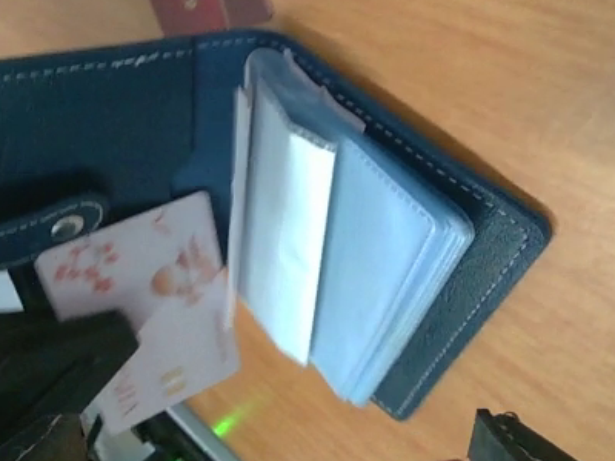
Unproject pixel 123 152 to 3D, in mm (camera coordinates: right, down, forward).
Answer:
(-48, -20, 154)

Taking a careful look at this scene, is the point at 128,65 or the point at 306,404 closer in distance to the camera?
the point at 128,65

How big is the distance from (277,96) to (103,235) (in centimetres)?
7.0

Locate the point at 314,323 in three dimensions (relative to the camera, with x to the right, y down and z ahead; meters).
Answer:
(0.002, 0.029, 0.188)

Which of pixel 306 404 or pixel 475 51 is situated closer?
pixel 475 51

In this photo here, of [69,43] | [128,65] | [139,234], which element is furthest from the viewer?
[69,43]

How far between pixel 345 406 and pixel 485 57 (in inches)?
6.08

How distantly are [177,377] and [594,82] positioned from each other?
169 mm

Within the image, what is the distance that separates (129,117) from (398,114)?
2.56 inches

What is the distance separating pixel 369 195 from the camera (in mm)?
138

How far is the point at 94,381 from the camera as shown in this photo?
7.39 inches

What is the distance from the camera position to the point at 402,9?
122 mm

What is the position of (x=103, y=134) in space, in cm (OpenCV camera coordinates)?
(-5.1, -2.4, 14.8)

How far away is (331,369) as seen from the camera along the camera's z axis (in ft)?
0.635

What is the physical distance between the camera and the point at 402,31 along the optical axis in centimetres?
12.4

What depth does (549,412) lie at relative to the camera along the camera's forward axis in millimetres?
151

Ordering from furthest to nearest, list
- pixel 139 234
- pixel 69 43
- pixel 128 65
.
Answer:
pixel 69 43 → pixel 139 234 → pixel 128 65

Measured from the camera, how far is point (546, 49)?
10.5 cm

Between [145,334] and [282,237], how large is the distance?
0.066 m

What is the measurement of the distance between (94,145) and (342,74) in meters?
0.063

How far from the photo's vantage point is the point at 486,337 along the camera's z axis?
153 mm

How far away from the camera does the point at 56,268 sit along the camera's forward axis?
17.1 centimetres

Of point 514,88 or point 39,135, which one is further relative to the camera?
point 39,135
